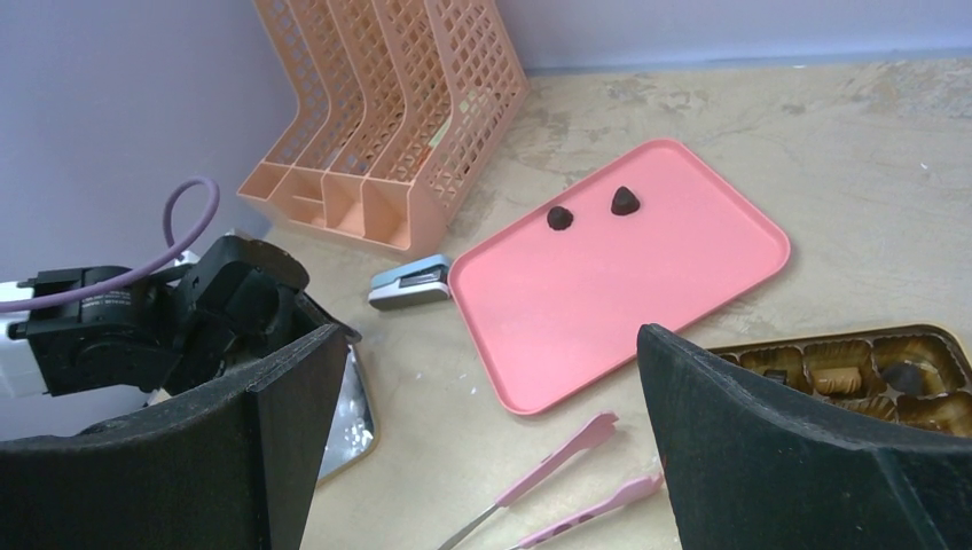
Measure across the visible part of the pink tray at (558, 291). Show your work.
True size: about 31.0 cm
Edges: (476, 348), (737, 191)
Apparent size = sqrt((737 - 476)^2 + (348 - 191)^2) = 305 px
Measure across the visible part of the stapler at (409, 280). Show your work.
True size: about 4.9 cm
Edges: (406, 265), (414, 304)
Apparent size = sqrt((414 - 406)^2 + (304 - 265)^2) = 40 px
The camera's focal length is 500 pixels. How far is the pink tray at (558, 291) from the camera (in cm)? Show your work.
Distance = focal length * true size / apparent size = 500 * 31.0 / 305 = 50.8 cm
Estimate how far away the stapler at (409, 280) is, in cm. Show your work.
Distance = focal length * true size / apparent size = 500 * 4.9 / 40 = 61.2 cm
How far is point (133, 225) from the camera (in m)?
0.695
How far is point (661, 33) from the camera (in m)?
0.633
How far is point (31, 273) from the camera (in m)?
0.613
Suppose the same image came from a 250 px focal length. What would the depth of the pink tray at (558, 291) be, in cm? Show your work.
Distance = focal length * true size / apparent size = 250 * 31.0 / 305 = 25.4 cm
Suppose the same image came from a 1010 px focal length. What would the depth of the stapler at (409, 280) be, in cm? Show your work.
Distance = focal length * true size / apparent size = 1010 * 4.9 / 40 = 123.7 cm
